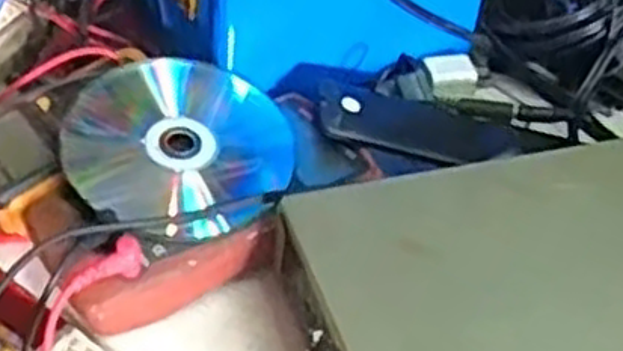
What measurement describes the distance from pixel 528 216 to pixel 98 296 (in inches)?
7.83

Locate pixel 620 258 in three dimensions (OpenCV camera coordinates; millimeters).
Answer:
(137, 36, 441)

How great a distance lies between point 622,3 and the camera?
0.572 m

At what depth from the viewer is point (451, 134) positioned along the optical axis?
526mm

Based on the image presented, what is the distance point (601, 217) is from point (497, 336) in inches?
3.43

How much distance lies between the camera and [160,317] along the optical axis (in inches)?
18.17

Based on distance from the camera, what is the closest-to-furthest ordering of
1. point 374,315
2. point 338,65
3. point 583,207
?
point 374,315 → point 583,207 → point 338,65

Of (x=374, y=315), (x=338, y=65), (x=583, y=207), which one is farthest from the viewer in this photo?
(x=338, y=65)

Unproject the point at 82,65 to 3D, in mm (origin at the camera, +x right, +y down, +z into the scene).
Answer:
(-126, -60, 524)

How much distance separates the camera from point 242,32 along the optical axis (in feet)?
1.685

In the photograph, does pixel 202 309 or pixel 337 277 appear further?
pixel 202 309

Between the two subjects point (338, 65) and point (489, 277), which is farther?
point (338, 65)

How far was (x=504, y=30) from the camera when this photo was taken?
23.73 inches

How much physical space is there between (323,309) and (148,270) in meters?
0.083

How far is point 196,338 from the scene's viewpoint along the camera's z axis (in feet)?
1.508

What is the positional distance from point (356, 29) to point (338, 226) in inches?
6.12

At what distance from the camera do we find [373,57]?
572 millimetres

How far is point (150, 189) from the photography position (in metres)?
0.568

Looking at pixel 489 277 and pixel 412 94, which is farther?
pixel 412 94

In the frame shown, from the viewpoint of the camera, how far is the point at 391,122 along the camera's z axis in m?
0.518

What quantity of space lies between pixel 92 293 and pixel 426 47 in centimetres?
26.7

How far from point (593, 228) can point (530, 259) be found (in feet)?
0.121

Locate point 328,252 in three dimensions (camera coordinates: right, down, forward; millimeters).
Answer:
(7, 34, 432)
